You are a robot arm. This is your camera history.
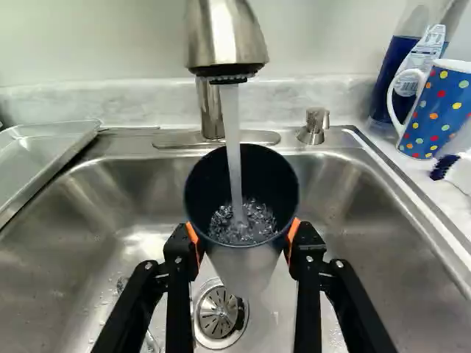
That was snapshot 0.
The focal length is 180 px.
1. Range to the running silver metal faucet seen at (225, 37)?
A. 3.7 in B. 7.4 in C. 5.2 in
A.
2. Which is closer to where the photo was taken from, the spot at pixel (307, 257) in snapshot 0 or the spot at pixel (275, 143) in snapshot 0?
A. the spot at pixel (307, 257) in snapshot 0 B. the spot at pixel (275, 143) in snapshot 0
A.
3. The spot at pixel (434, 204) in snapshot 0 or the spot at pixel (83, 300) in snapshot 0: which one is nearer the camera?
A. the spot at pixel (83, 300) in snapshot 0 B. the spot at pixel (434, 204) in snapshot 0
B.
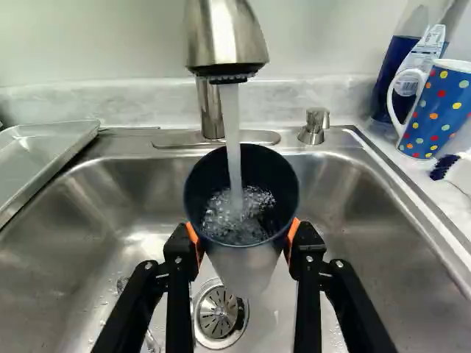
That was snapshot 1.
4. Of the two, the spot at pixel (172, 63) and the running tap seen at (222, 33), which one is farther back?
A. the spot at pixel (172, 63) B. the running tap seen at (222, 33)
A.
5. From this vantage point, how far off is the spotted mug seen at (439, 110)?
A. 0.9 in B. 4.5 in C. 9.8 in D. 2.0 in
C.
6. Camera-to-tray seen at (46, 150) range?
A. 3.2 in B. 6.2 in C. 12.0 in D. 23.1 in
C.
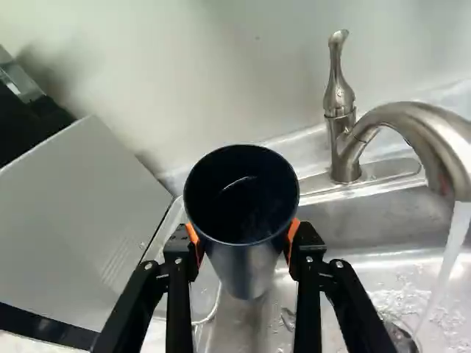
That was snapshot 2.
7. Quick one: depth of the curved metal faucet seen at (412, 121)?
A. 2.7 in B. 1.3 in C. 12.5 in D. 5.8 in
D.
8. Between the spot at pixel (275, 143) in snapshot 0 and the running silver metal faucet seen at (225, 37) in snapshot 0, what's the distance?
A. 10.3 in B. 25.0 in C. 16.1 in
A.
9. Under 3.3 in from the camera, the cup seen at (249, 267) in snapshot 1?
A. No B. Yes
A.
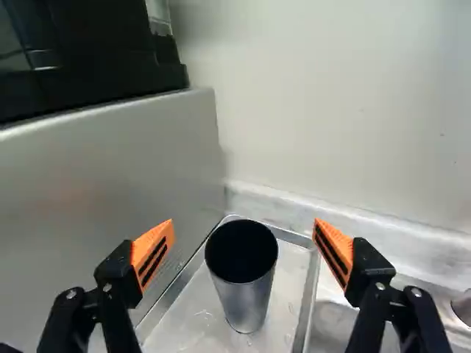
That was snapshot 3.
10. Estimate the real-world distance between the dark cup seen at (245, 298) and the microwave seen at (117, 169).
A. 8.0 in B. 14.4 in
A.
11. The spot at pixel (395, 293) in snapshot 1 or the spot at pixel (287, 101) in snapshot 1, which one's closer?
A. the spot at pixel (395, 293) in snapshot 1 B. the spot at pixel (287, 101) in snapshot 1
A.
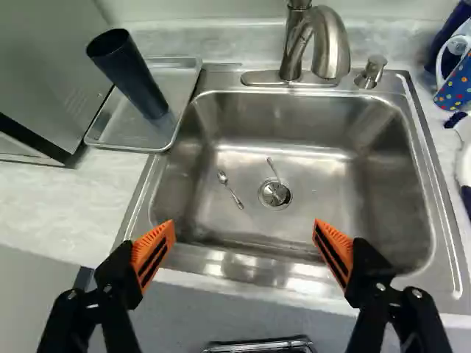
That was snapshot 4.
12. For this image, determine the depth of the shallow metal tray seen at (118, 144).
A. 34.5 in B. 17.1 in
B.
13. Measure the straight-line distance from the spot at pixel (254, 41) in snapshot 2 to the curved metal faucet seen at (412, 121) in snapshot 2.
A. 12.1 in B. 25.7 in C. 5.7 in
A.
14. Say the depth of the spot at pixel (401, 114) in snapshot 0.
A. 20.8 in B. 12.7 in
B.
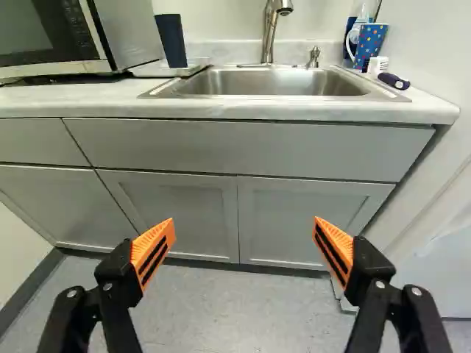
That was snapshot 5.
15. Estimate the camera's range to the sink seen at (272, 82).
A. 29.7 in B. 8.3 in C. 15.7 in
A.
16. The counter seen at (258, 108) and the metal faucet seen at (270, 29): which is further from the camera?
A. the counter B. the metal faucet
B.
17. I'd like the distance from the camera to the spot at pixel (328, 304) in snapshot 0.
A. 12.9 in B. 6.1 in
A.
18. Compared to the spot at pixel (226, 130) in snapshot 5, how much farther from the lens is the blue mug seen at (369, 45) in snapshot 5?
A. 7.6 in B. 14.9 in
A.
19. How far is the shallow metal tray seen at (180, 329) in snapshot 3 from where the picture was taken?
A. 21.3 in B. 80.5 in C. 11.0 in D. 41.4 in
C.
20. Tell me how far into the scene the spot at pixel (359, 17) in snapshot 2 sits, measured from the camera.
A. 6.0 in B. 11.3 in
B.
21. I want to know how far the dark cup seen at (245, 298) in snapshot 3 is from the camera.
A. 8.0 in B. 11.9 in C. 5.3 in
A.
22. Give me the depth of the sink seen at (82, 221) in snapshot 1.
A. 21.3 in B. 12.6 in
B.
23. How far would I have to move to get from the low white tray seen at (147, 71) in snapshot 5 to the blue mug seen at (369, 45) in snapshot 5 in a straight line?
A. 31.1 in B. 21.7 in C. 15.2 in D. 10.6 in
A.
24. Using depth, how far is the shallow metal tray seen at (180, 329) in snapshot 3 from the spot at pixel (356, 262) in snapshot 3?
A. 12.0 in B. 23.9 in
A.
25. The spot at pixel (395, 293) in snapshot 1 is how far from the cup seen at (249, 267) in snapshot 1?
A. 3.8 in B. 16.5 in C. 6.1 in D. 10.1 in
D.
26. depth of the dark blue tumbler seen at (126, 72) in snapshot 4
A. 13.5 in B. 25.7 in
A.
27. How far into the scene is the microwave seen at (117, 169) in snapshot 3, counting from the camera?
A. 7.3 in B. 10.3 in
A.
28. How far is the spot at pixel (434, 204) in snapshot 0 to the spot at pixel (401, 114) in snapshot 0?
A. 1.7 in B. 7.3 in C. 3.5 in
B.
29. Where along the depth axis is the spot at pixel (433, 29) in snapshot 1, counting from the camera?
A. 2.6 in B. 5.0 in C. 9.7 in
C.
